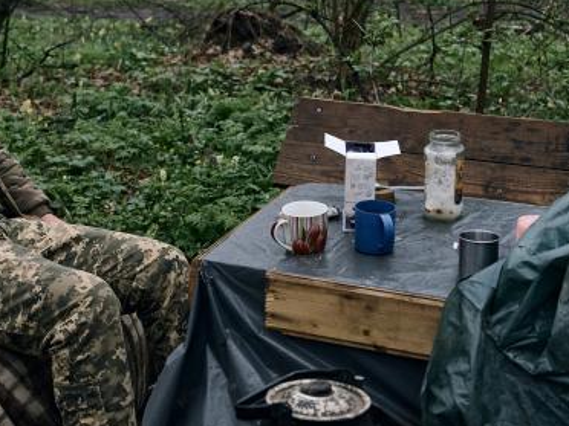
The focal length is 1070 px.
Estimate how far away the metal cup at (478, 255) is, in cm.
287.5
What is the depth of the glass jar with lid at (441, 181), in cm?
345.5
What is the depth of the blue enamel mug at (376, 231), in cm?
318.0
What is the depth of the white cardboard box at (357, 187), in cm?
347.5
